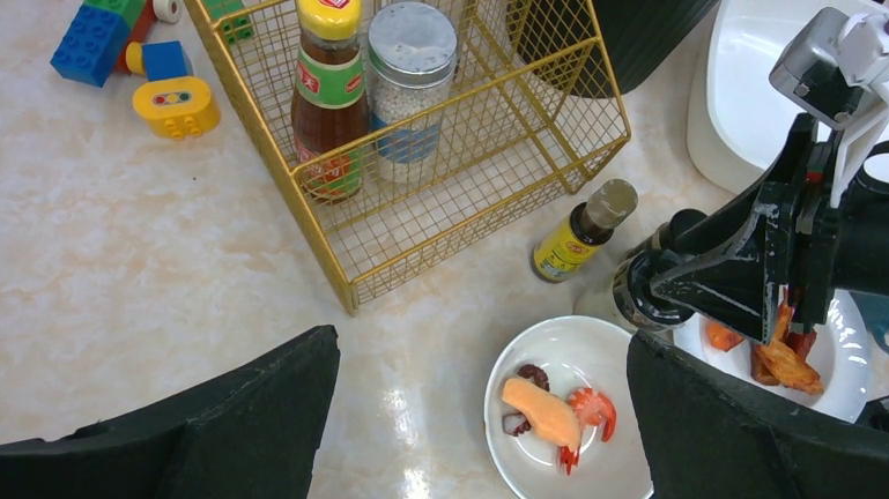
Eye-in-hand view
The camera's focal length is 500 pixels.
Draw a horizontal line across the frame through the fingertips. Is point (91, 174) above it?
Yes.
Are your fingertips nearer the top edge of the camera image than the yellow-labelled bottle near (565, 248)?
No.
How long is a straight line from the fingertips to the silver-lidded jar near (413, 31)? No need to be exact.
Around 24 cm, I'd say.
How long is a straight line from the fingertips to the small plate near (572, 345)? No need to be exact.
Around 30 cm, I'd say.
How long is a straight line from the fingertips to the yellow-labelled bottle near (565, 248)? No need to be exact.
Around 27 cm, I'd say.
